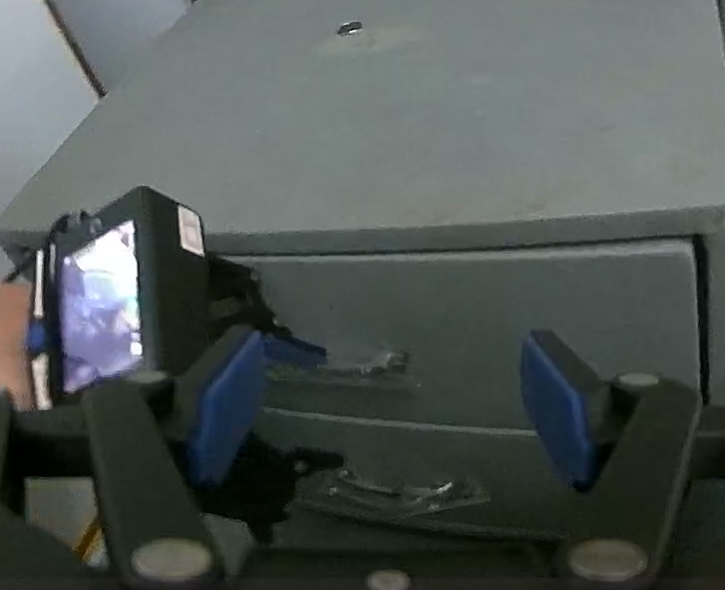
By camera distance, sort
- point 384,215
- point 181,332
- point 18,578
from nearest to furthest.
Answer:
point 18,578
point 181,332
point 384,215

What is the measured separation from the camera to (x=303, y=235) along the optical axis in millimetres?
386

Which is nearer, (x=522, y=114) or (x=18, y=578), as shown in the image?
(x=18, y=578)

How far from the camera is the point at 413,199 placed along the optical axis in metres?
0.372

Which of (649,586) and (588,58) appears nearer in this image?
(649,586)

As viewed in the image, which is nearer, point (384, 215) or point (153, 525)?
point (153, 525)

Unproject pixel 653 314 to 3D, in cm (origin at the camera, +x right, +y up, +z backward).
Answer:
(14.1, -1.3, -34.3)

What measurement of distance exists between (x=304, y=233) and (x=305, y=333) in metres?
0.090

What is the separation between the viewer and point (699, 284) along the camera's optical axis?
324 mm

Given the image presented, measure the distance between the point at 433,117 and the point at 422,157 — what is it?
0.035 m

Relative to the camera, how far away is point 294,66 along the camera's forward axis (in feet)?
1.685

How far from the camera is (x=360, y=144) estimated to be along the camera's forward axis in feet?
1.381

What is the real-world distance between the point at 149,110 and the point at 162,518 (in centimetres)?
53.0

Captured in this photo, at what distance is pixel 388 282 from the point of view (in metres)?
0.384

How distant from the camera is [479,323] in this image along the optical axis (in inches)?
15.39

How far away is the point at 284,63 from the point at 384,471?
332 millimetres

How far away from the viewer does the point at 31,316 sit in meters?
0.281

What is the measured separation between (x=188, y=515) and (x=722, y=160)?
0.314 meters

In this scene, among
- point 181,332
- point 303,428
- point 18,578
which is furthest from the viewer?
point 303,428

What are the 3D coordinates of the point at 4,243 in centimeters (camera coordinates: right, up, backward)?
(-26.8, 3.1, -50.9)

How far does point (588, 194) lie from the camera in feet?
1.083

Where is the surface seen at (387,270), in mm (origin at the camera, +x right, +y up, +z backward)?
(13, 13, -376)

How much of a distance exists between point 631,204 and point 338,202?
0.153 metres
